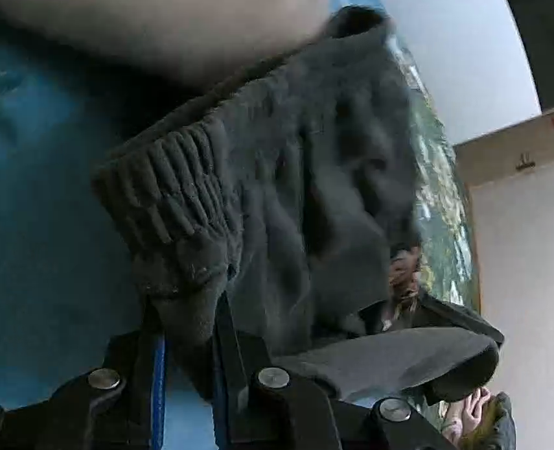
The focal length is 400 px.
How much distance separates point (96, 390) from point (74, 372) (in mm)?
135

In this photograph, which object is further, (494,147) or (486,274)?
(494,147)

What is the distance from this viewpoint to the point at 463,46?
1657 millimetres

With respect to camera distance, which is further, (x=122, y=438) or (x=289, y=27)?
(x=289, y=27)

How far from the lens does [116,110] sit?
23.4 cm

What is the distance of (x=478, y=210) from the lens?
3092 millimetres

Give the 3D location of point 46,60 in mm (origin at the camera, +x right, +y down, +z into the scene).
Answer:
(-135, -100, 196)

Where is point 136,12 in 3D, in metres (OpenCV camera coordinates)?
(-0.073, -0.118, 0.188)

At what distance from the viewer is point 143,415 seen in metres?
0.07

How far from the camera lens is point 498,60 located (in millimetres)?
1654

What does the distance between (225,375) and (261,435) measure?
0.02 metres

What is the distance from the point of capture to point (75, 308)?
18.6cm

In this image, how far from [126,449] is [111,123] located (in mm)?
213

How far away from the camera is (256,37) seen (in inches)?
9.26

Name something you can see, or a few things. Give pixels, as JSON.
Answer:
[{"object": "dark garment", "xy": [286, 169]}]

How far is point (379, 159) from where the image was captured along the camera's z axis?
0.849ft

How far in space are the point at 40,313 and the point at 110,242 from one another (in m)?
0.06

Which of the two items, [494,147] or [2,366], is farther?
[494,147]
